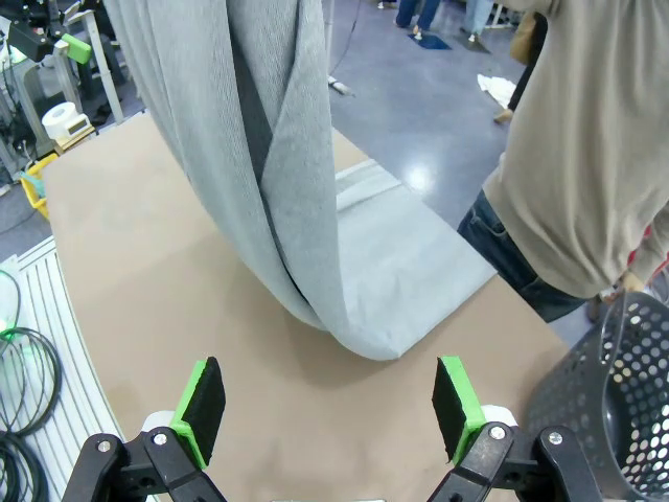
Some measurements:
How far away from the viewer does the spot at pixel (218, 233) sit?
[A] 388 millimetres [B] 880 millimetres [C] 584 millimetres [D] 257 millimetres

[C]

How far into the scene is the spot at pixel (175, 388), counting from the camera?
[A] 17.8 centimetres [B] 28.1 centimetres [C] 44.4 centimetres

[C]

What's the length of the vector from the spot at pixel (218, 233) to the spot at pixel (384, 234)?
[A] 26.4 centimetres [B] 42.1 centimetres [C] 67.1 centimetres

[A]

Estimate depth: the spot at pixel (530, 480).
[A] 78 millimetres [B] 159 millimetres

[A]

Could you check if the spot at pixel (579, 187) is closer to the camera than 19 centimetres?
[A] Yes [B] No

[B]

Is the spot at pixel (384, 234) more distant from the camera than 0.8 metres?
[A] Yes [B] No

[B]

